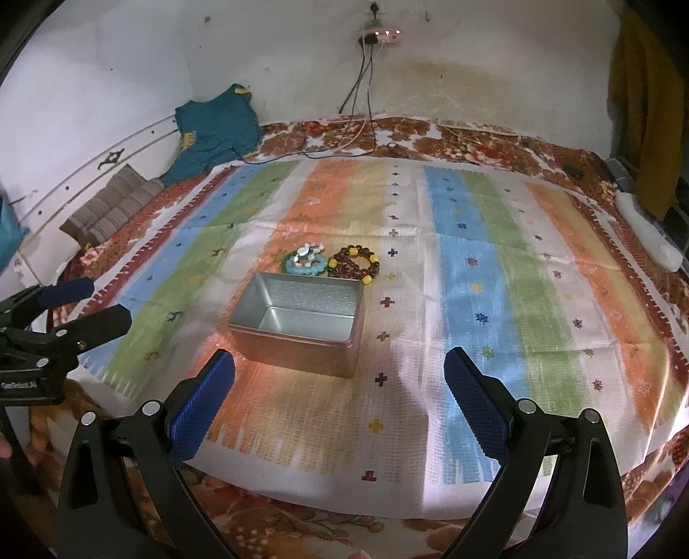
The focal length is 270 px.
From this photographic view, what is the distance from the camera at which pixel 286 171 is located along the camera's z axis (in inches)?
28.89

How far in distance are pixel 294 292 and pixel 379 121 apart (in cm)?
93.6

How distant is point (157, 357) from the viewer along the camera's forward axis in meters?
0.303

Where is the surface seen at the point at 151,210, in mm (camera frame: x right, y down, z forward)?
(-622, -230, 671)

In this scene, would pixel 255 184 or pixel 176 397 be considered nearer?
pixel 176 397

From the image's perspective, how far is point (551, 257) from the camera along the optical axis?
0.418 metres

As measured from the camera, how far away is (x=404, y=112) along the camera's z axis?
94.3 centimetres

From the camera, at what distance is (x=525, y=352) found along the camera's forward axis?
28.7 centimetres

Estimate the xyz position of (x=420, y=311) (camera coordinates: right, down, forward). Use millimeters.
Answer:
(103, 41, 347)

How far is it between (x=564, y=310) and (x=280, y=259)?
19.68 inches

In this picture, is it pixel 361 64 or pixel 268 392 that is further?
pixel 361 64

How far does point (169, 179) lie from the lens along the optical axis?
2.633 feet

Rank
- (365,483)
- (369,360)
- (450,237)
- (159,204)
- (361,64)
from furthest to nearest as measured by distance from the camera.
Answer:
(361,64) > (159,204) > (450,237) > (369,360) > (365,483)

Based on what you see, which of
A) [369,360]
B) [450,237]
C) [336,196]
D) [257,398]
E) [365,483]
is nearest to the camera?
[365,483]

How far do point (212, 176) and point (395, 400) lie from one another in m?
0.888

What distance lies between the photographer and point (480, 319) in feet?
1.105

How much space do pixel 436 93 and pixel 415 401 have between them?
1.121m

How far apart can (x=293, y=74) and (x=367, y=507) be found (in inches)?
53.74

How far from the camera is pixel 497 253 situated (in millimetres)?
429

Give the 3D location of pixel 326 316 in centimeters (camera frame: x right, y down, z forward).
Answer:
(-2.4, 4.8, 35.5)

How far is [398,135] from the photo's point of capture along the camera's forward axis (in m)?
0.883

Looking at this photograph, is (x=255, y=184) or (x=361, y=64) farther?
(x=361, y=64)

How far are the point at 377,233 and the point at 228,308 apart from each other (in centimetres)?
28.9
